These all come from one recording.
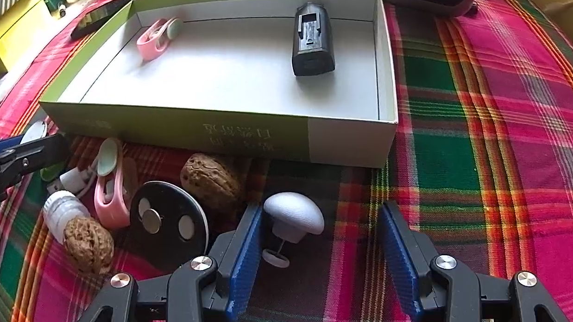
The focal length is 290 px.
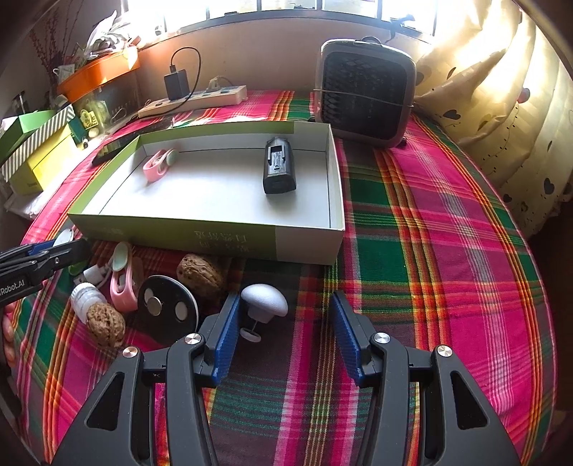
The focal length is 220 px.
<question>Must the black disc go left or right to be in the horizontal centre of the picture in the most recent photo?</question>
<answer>Right.</answer>
